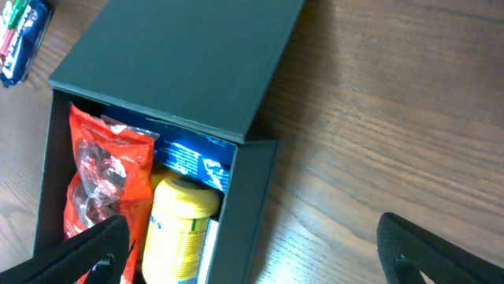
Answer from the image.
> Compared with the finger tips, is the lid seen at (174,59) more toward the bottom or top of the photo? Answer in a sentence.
The lid seen at (174,59) is nearer the top of the photo than the finger tips.
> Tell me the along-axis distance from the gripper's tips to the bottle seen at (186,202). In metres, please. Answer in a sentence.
Counting only the direction the gripper points, the bottle seen at (186,202) is ahead of the jaw tips by 0.097 metres.
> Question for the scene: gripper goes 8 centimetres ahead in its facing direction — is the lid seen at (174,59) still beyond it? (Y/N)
Y.
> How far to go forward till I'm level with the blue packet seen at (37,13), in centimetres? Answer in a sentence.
Only counting the approach direction, the blue packet seen at (37,13) is forward of the fingertip plane by 30.6 centimetres.
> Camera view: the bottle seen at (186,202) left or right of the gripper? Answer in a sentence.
With respect to the fingers, the bottle seen at (186,202) is located on the left.
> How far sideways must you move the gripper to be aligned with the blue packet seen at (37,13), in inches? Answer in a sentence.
To line the gripper up with the blue packet seen at (37,13), it needs to move 11.3 inches left.
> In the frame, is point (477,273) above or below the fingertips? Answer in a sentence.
Point (477,273) appears below the fingertips in the frame.
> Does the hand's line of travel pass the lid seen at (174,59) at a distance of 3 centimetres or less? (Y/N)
N.
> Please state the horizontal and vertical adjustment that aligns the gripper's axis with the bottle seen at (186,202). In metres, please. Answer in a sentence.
In the gripper's own frame, pointing the fingers straight at the bottle seen at (186,202) calls for a shift of 0.052 metres left and 0.061 metres down.
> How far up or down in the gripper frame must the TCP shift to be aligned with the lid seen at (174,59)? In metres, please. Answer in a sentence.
The gripper's vertical error to the lid seen at (174,59), expressed in its own frame, is 0.047 metres up.
